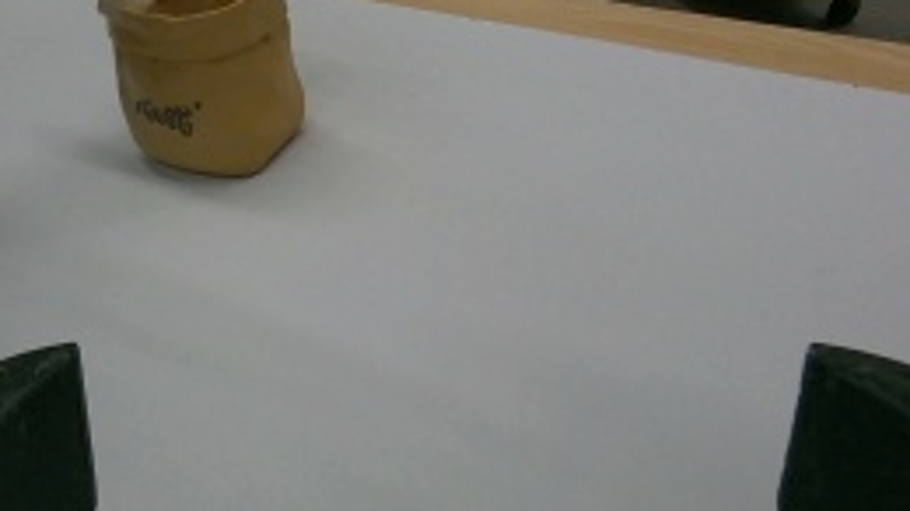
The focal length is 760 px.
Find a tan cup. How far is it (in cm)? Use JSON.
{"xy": [204, 64], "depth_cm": 30.8}
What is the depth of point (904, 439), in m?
0.08
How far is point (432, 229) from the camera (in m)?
0.31
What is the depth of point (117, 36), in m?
0.32
